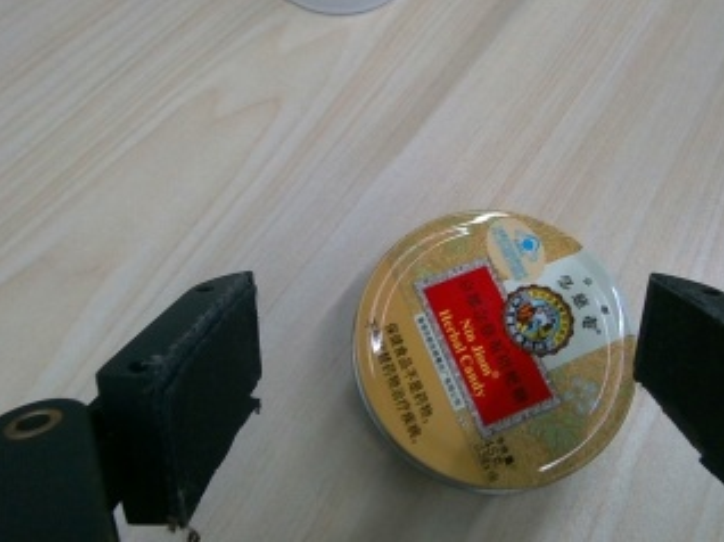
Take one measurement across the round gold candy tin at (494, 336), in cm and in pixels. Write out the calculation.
Real span ≈ 6.9 cm
Edge pixels: (494, 212), (494, 490)
Span in pixels = 490 − 212 = 278 px
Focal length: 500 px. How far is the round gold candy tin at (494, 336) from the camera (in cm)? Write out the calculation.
Depth = focal length × real span ÷ span in pixels = 500 × 6.9 ÷ 278 = 12.4 cm
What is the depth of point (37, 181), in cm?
16.1
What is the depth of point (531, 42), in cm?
19.2
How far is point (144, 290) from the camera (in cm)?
14.8
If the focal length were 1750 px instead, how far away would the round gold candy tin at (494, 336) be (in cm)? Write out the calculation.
Depth = focal length × real span ÷ span in pixels = 1750 × 6.9 ÷ 278 = 43.4 cm
